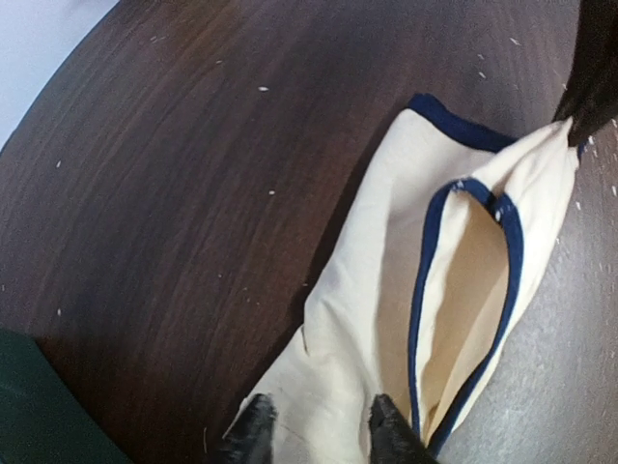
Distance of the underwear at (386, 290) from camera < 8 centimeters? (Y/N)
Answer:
N.
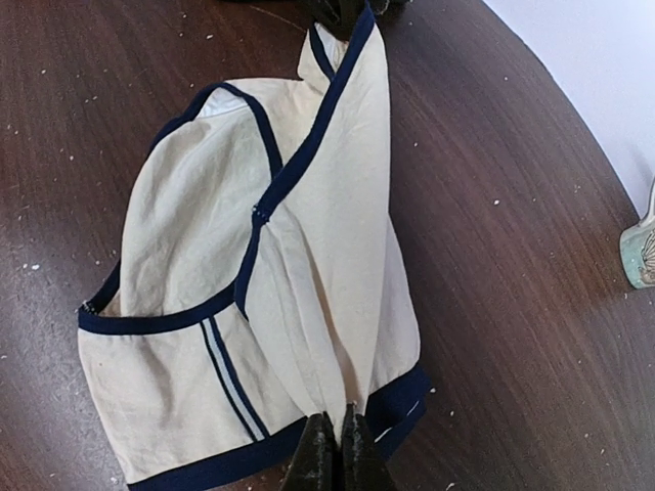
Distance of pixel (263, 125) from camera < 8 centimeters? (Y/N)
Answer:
N.
